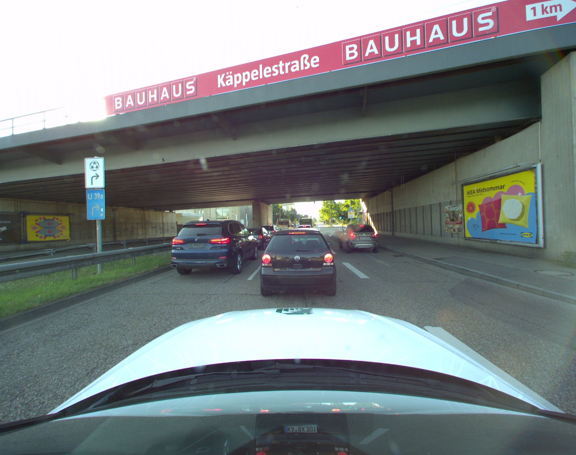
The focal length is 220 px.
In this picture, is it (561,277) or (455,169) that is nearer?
(561,277)

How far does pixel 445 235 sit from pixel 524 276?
26.3ft

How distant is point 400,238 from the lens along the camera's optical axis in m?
18.2

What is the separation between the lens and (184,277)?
22.5 feet

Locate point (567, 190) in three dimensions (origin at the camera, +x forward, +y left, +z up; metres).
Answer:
(6.46, -8.27, 1.08)

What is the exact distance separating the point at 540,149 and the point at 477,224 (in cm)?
375

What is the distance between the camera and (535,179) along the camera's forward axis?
7214 millimetres

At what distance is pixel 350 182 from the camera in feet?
64.0

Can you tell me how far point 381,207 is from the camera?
81.5 ft

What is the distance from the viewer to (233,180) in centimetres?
1701

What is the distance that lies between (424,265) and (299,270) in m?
6.00

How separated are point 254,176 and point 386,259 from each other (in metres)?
10.5

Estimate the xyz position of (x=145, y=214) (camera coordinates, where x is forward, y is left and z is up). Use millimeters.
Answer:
(36177, 22879, 2139)

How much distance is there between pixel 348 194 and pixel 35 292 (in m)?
28.0

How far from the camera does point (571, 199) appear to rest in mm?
6383

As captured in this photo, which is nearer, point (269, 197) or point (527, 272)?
point (527, 272)

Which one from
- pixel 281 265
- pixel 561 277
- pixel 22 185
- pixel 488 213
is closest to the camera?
pixel 281 265

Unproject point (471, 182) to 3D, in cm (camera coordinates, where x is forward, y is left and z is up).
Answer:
(1024, -858, 208)

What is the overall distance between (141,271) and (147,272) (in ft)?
0.89

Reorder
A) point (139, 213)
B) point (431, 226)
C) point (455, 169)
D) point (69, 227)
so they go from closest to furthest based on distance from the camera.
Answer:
1. point (455, 169)
2. point (431, 226)
3. point (69, 227)
4. point (139, 213)

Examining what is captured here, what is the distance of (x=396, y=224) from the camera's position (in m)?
20.4

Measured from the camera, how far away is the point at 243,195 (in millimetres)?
25873

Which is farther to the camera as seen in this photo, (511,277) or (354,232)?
(354,232)
